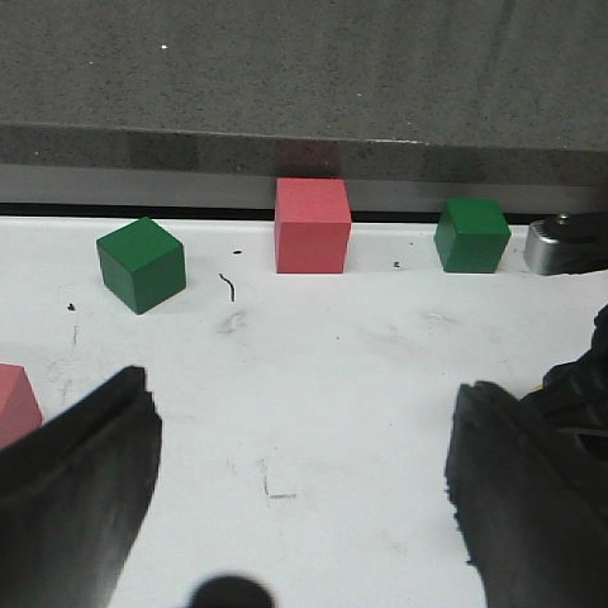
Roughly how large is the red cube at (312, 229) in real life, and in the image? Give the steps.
Physical span: about 8.2 cm
Edges: (312, 179), (312, 272)
Span in the image = 272 - 179 = 93 px
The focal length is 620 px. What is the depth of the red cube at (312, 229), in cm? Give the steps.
Depth = focal length * physical span / span in the image = 620 * 8.2 / 93 = 54.7 cm
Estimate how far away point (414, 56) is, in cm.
66.3
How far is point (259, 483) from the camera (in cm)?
40.3
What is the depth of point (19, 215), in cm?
56.8
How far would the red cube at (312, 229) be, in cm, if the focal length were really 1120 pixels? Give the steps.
Depth = focal length * physical span / span in the image = 1120 * 8.2 / 93 = 98.8 cm
